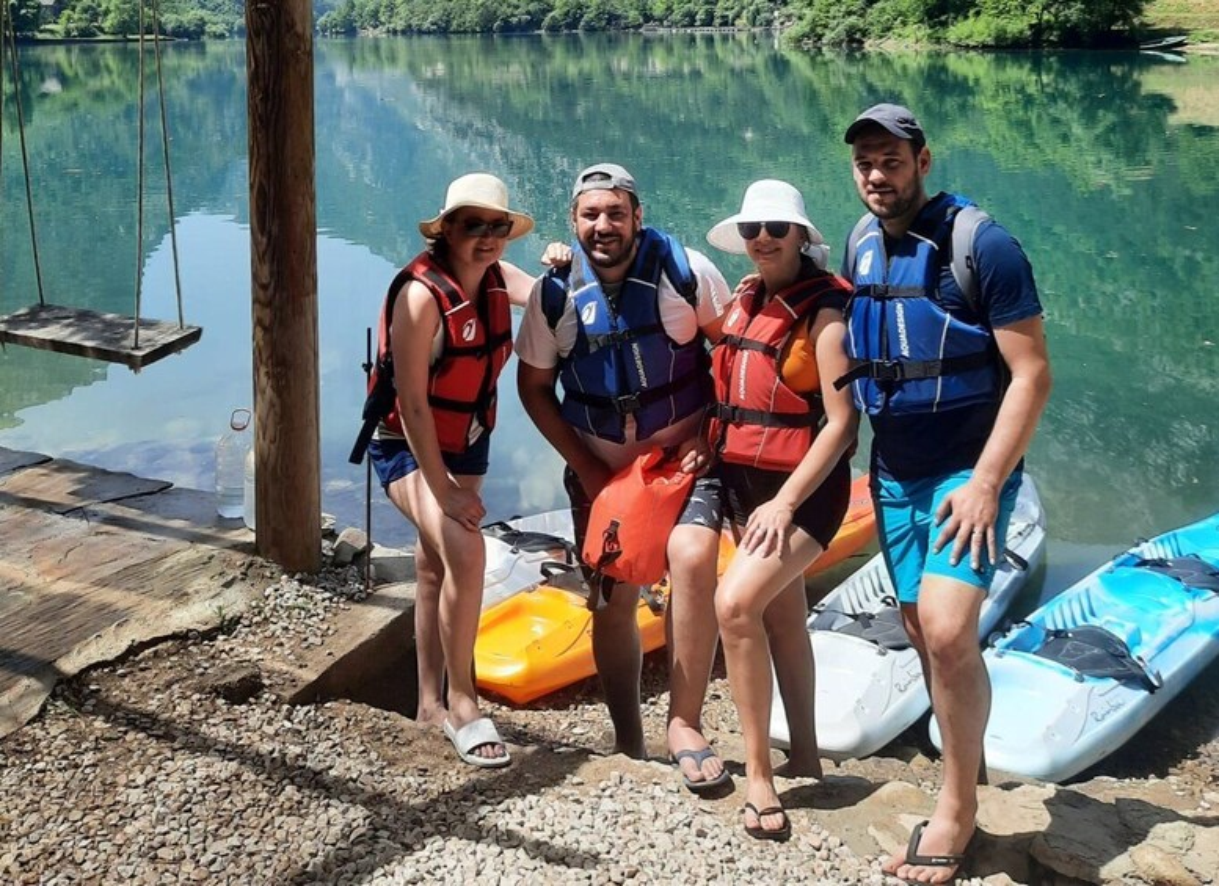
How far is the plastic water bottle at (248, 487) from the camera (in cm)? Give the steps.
Opposite edges: (250, 445), (249, 529)
Physical span ≈ 36.6 cm
Span in the image = sqrt((250 - 249)^2 + (529 - 445)^2) = 84 px
Focal length ≈ 1270 px
Distance from the camera = focal length * physical span / span in the image = 1270 * 36.6 / 84 = 553.4 cm
